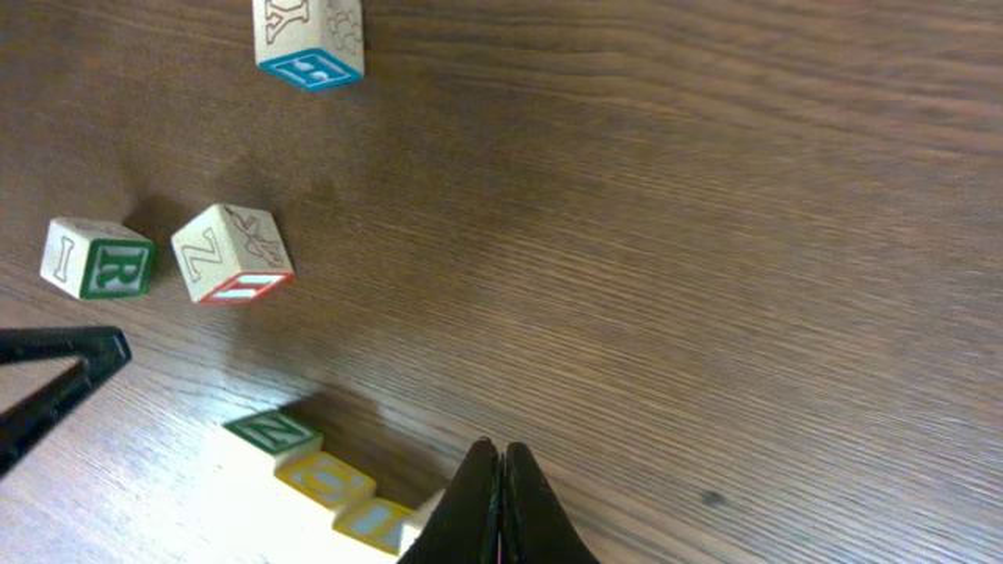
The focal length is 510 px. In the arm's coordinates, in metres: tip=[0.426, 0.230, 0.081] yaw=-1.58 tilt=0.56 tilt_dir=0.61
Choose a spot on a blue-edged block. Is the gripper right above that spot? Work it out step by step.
Blue-edged block: pixel (307, 68)
Spot straight below the gripper: (585, 386)
Error right in the picture ≈ -0.104 m
Error up in the picture ≈ 0.119 m
Picture right, in the arm's axes = (cos(yaw), sin(yaw)) = (cos(-1.58), sin(-1.58)) = (-0.009, -1.000)
Picture up, in the arm's axes = (-sin(yaw), cos(yaw)) = (1.000, -0.009)
Move = error right × picture right + error up × picture up = -0.104 × (-0.009, -1.000) + 0.119 × (1.000, -0.009) = (0.120, 0.103) m
Target = tip + move = (0.426, 0.230) + (0.120, 0.103) = (0.546, 0.333) m
Distance to move = √(0.120² + 0.103²) = 0.158 m
Lined up (within 0.02 m)? 0.158 ≥ 0.02, so no
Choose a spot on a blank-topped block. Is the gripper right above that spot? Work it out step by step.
Blank-topped block: pixel (99, 256)
Spot straight below the gripper: (585, 386)
Error right in the picture ≈ -0.218 m
Error up in the picture ≈ 0.048 m
Picture right, in the arm's axes = (cos(yaw), sin(yaw)) = (cos(-1.58), sin(-1.58)) = (-0.009, -1.000)
Picture up, in the arm's axes = (-sin(yaw), cos(yaw)) = (1.000, -0.009)
Move = error right × picture right + error up × picture up = -0.218 × (-0.009, -1.000) + 0.048 × (1.000, -0.009) = (0.050, 0.218) m
Target = tip + move = (0.426, 0.230) + (0.050, 0.218) = (0.476, 0.448) m
Distance to move = √(0.050² + 0.218²) = 0.224 m
Lined up (within 0.02 m)? 0.224 ≥ 0.02, so no
